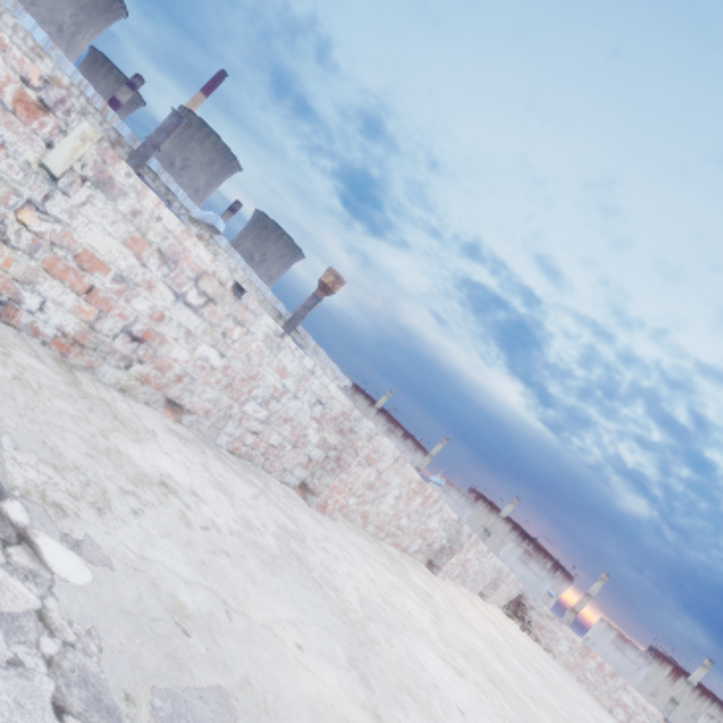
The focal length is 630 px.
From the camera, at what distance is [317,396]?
4.36 m

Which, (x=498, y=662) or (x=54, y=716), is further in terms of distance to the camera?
(x=498, y=662)

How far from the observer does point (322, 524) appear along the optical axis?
4639 millimetres

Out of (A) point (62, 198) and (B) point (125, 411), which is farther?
(B) point (125, 411)

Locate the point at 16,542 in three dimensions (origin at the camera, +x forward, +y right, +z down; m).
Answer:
(1.22, -0.70, 0.37)

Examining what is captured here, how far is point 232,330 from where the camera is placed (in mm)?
3385

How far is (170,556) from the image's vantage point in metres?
1.84

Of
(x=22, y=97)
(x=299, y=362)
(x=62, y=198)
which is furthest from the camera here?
(x=299, y=362)

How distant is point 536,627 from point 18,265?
54.3 feet

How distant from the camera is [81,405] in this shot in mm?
2357

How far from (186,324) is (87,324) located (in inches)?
20.8

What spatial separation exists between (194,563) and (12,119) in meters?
1.59

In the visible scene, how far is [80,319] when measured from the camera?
2.67m

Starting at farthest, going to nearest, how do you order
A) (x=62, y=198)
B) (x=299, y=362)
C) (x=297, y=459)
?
(x=297, y=459)
(x=299, y=362)
(x=62, y=198)

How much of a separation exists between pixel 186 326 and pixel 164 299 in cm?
24

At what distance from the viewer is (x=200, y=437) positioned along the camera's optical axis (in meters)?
3.70

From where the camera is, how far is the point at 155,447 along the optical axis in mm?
2702

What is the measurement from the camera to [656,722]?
14.7m

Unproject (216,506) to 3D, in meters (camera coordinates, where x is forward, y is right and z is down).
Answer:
(2.70, -0.64, 0.63)

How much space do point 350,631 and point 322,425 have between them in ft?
6.67

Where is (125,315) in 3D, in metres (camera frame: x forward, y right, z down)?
(2.83, -1.09, -0.21)

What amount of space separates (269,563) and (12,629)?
1668 mm

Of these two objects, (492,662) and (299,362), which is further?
(492,662)
